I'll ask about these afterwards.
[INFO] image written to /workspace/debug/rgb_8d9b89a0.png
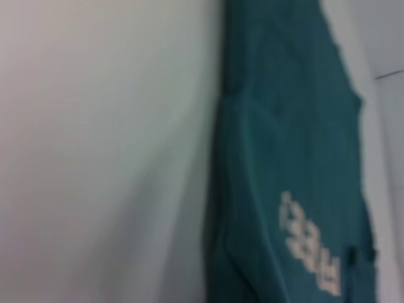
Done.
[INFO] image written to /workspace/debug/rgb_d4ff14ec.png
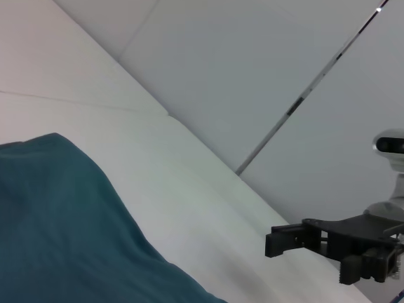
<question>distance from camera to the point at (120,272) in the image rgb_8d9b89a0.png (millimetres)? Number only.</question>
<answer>185</answer>
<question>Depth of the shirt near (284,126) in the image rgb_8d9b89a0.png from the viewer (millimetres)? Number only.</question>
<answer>411</answer>
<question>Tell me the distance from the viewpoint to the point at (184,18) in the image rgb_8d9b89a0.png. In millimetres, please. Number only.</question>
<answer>284</answer>
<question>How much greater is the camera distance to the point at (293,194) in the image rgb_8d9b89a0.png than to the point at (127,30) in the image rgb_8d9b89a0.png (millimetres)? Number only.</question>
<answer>172</answer>
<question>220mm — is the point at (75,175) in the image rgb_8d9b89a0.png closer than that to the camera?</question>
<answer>yes</answer>
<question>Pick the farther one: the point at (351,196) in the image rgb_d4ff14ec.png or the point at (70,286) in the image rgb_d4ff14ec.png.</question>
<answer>point at (351,196) in the image rgb_d4ff14ec.png</answer>
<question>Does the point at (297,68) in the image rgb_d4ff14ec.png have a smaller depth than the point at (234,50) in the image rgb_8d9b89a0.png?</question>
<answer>no</answer>
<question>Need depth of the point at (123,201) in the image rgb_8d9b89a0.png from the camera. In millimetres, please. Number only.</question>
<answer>195</answer>
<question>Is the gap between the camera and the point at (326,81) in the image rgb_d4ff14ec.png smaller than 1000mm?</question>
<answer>yes</answer>
